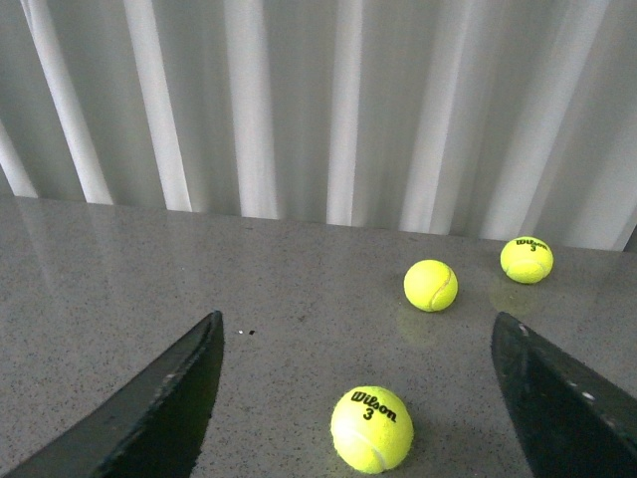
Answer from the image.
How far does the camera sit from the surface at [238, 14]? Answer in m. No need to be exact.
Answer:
0.54 metres
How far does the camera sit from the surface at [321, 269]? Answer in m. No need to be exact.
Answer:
0.59 metres
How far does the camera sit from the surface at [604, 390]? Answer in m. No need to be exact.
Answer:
0.07 metres
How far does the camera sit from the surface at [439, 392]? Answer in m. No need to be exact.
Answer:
0.41 metres
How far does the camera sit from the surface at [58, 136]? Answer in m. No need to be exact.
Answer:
0.70 metres
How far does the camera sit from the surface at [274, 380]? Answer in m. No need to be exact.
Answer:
0.41 metres
